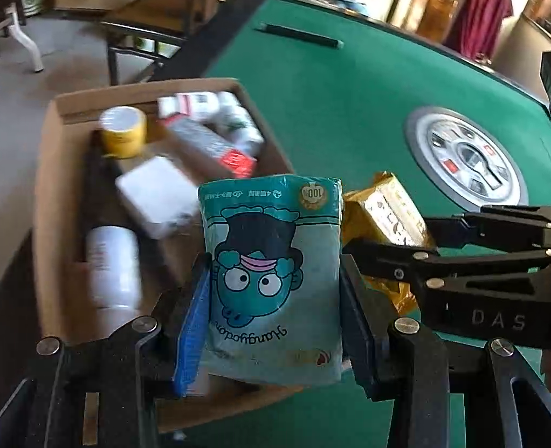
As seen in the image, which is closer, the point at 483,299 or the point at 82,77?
the point at 483,299

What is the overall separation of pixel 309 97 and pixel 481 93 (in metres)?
0.44

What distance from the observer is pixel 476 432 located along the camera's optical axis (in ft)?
0.19

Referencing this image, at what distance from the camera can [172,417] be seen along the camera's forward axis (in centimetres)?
16.5

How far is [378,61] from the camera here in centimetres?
53.2

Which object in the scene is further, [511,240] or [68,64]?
[68,64]

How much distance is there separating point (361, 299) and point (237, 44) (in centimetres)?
49.2

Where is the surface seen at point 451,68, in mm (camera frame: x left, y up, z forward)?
(-398, 336, 607)

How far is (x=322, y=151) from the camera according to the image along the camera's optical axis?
0.36m

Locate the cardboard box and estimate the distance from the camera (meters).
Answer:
(61,167), 0.255 meters

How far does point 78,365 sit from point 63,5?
2.86 m

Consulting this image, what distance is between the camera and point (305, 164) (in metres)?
0.35

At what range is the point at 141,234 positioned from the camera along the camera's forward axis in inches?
9.14

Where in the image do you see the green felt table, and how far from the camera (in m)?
(358, 91), 0.453 m

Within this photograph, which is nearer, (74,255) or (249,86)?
(74,255)

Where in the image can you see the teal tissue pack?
(271, 263)

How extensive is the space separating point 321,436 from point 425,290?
0.16m

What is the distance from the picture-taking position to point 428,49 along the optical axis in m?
0.64

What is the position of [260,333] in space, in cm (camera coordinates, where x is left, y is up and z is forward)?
(0.5, -3.7, 10.7)

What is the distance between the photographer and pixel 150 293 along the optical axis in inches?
8.62
